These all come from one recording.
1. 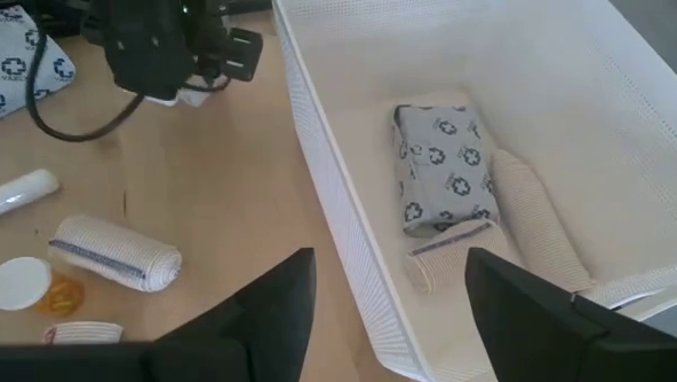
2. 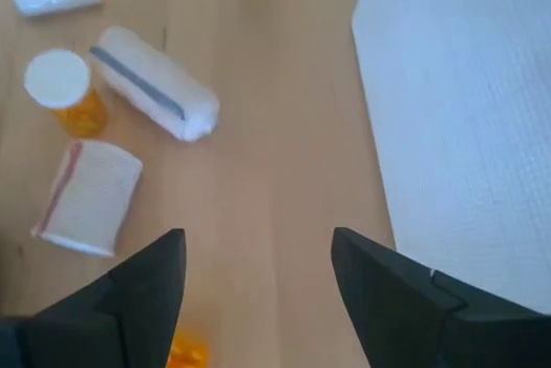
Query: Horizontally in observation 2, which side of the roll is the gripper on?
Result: Right.
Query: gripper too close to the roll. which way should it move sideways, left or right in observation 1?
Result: Right.
